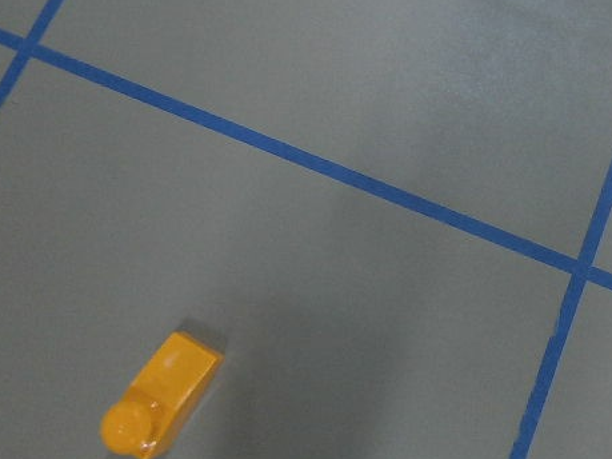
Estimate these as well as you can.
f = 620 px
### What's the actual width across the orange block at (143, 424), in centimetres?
3.6 centimetres

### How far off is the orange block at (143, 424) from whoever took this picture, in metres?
0.322 metres

